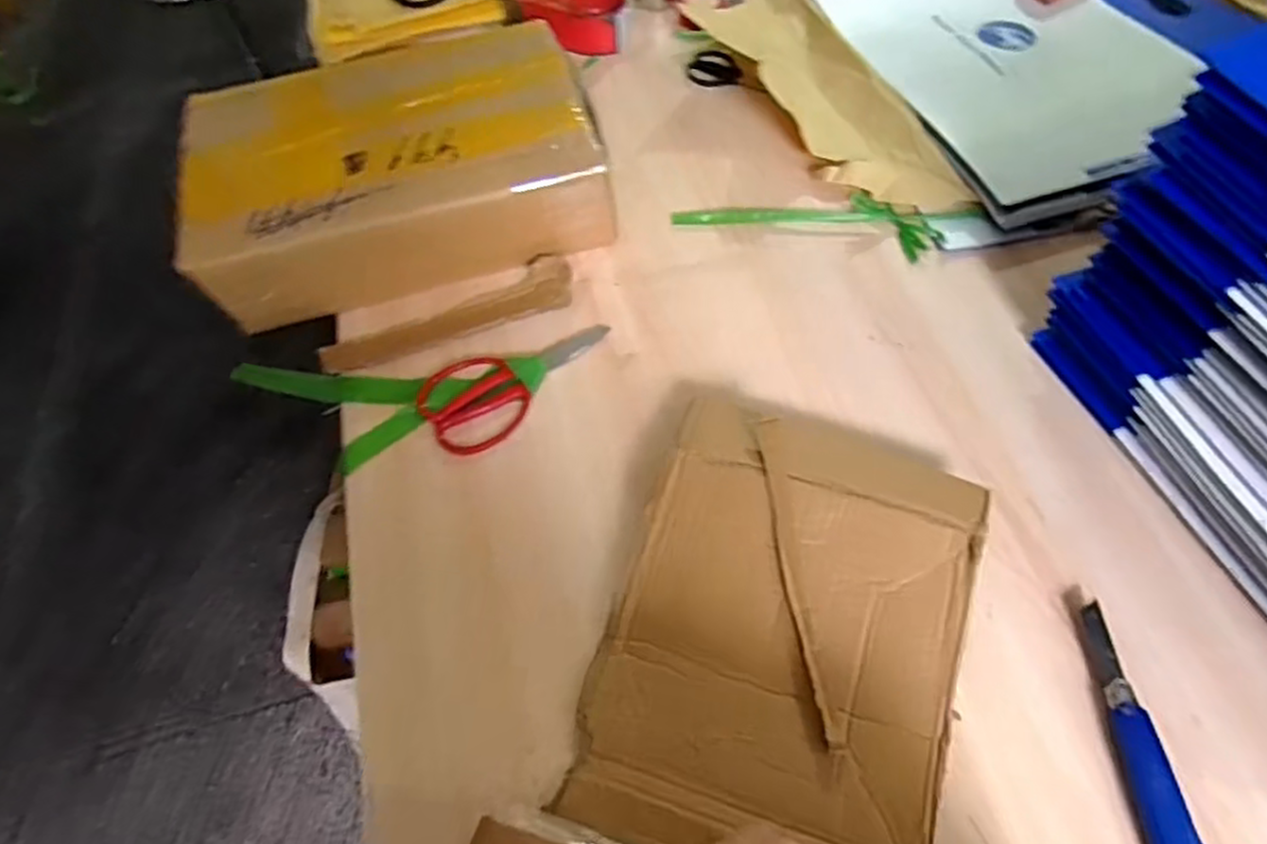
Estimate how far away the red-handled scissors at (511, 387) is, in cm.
70.0
